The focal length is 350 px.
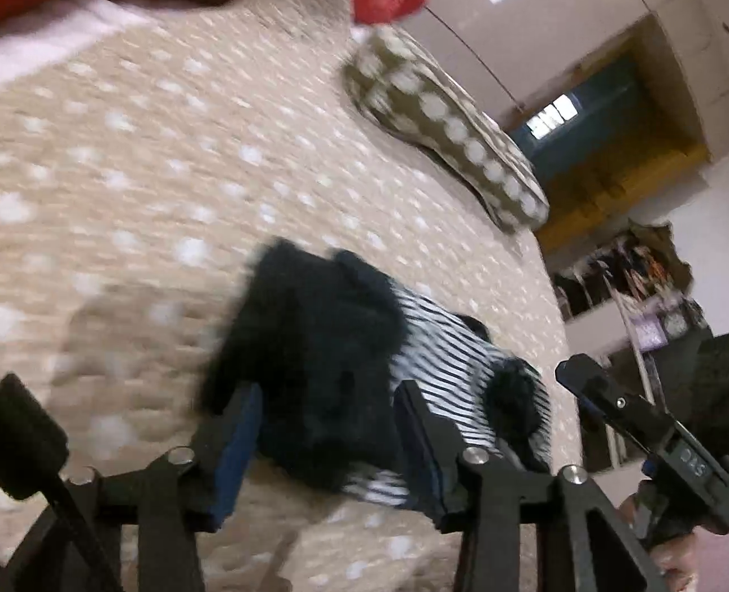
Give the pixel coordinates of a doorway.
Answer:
(613, 139)

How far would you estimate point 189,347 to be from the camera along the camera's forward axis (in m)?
0.133

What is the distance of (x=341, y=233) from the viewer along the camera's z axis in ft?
0.809

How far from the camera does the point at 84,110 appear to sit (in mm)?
129

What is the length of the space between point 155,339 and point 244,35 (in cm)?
36.3

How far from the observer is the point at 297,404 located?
0.426 ft

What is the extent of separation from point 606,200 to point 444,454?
3027 millimetres

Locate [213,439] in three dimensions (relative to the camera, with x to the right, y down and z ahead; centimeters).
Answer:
(-3.8, 3.7, 7.7)

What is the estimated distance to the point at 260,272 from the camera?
0.142 m

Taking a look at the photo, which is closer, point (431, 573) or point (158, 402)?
point (158, 402)

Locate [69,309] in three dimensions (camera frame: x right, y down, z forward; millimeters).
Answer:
(-112, 5, 97)

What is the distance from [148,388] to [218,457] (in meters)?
0.064

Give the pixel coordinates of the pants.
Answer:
[331,364]

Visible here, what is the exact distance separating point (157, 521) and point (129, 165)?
0.172 m

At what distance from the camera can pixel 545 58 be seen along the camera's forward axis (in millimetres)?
1554

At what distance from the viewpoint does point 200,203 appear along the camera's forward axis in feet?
0.558

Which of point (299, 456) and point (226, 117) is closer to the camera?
point (299, 456)

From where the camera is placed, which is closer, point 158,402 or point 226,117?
point 158,402

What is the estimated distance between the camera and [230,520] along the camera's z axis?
0.114 meters
